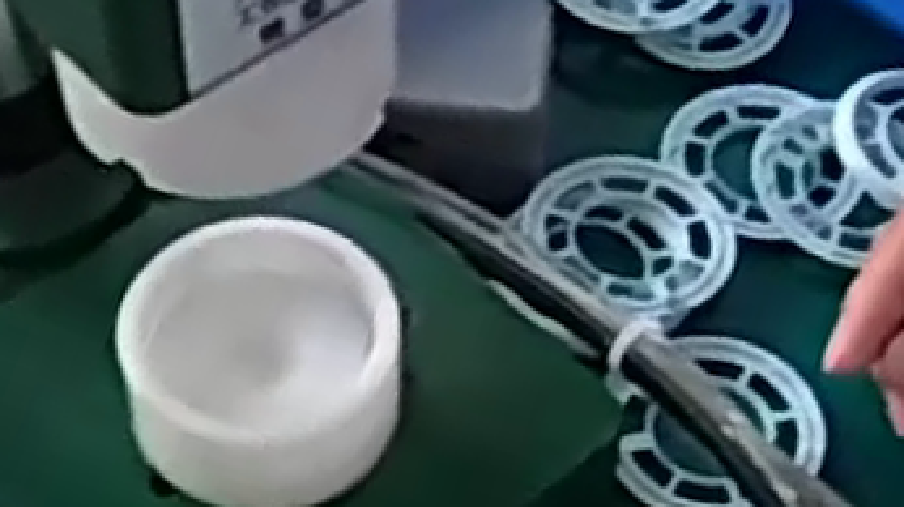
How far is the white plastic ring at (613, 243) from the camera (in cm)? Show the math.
Opposite edges: (552, 171), (717, 296)
Real size ≈ 5.6 cm
Size in the image = √((717 - 552)² + (296 - 171)²) = 207 px
Focal length ≈ 1900 px
Depth = focal length · real size / size in the image = 1900 · 5.6 / 207 = 51.4 cm
